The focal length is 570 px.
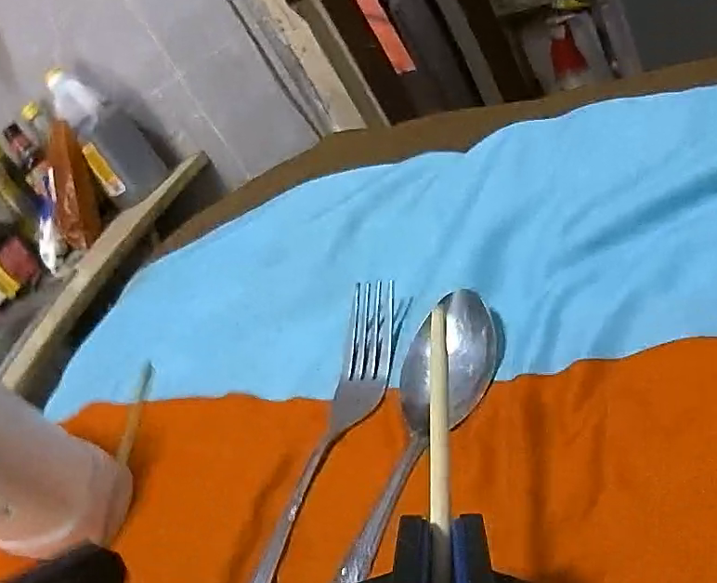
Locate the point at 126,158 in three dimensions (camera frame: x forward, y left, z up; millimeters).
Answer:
(772, 338, 201)

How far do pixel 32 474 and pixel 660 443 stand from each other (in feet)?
0.85

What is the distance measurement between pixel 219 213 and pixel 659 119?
0.32 m

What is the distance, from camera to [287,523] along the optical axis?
194 mm

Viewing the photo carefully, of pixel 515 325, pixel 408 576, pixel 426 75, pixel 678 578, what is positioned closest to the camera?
pixel 408 576

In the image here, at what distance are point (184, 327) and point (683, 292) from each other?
0.898 ft

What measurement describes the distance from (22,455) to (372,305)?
178mm

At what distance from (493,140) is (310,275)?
0.12m

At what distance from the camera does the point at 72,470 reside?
24.3cm

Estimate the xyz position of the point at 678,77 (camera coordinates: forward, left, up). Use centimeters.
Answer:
(25.8, -16.5, 12.3)

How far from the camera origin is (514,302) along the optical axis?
0.22 m

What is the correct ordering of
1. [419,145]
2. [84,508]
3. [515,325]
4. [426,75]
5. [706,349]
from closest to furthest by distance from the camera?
[706,349]
[515,325]
[84,508]
[419,145]
[426,75]

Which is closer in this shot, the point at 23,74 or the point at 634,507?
the point at 634,507

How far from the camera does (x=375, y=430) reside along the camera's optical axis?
211 mm

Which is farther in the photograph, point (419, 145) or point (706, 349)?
point (419, 145)

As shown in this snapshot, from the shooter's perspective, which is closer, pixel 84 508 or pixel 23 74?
pixel 84 508

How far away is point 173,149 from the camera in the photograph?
0.84 m

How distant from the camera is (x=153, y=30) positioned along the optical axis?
703 mm

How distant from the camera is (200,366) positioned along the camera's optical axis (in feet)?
1.00

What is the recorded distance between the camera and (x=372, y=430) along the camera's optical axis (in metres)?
0.21

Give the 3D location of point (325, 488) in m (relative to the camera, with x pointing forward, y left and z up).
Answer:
(0.200, 0.013, -0.071)

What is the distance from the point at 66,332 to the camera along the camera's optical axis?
61.0 centimetres

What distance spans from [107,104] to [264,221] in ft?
1.84
